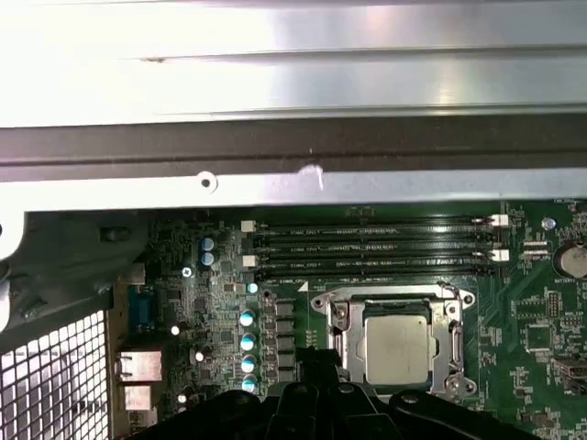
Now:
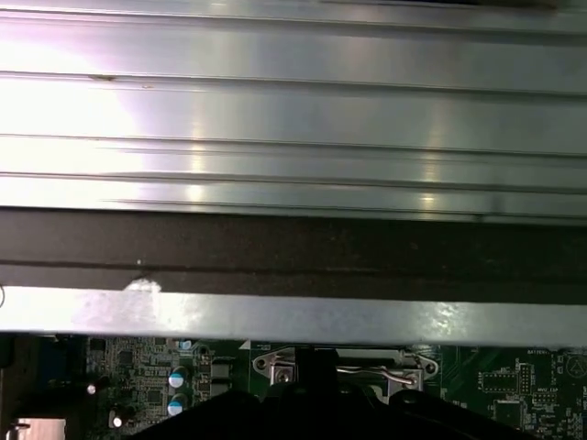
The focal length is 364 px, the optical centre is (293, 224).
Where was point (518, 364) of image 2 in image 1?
[547, 292]
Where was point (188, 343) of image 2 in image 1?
[254, 286]
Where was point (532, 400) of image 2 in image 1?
[560, 323]
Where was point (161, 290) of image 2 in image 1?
[323, 171]
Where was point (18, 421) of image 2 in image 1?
[121, 354]
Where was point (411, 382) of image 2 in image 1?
[451, 311]
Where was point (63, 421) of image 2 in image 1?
[159, 353]
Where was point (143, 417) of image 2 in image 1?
[218, 354]
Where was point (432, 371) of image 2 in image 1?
[469, 302]
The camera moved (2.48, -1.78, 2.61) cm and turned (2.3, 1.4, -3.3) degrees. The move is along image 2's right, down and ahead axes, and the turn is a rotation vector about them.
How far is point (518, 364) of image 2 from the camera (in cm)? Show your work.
In image 1: (547, 292)
Lens distortion: small
Corrected for the turn = (547, 292) rotated by (-2.3, -1.4, 3.3) degrees = (532, 320)
Parallax in y = 320 - 364 = -44 px
Pixels from centre = 320 - 224 = 96 px
Depth = (focal length * move down - pixels from centre * move ahead) / parallax = (364 * (-1.78) - 96 * 2.61) / (-44) = (-647.92 - 250.56) / (-44) = -898.48 / (-44) = 20.4 cm
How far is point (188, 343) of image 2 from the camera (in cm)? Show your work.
In image 1: (254, 286)
Lens distortion: small
Corrected for the turn = (254, 286) rotated by (-2.3, -1.4, 3.3) degrees = (241, 299)
Parallax in x = 241 - 188 = 53 px
Pixels from centre = 241 - 293 = -52 px
Depth = (focal length * move right - pixels from centre * move ahead) / parallax = (364 * 2.48 - (-52) * 2.61) / 53 = (902.72 - (-135.72)) / 53 = 1038.44 / 53 = 19.6 cm
